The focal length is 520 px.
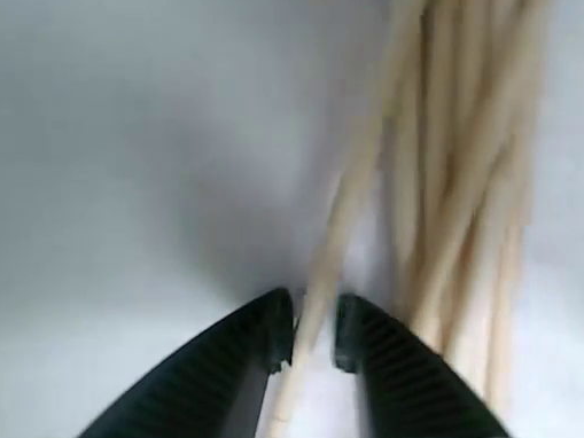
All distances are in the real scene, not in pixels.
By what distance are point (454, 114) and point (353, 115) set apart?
23 millimetres

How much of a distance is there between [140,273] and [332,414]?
6.1cm

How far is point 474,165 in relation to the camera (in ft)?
0.38

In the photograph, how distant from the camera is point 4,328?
0.410 feet

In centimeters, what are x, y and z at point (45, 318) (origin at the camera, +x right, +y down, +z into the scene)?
(-5.8, 2.3, 12.5)

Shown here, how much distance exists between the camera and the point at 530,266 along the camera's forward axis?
12.1cm

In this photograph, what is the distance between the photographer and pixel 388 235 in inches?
4.90

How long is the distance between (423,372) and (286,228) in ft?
0.14

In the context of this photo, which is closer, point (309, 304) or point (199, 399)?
point (199, 399)

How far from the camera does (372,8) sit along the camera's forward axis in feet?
0.35

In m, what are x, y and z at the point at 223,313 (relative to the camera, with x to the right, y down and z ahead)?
(-0.016, 0.023, 0.124)

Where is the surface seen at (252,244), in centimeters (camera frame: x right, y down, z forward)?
(-0.9, 0.6, 12.1)

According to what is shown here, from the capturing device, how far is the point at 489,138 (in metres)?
0.11

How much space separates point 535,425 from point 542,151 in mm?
73

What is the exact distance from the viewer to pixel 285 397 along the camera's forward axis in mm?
134

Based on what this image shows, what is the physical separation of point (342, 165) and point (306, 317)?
0.122 ft

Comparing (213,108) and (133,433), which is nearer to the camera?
(133,433)

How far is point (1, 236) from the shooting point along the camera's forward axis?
0.12m

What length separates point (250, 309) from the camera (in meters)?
0.12

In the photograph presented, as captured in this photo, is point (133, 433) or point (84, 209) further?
point (84, 209)
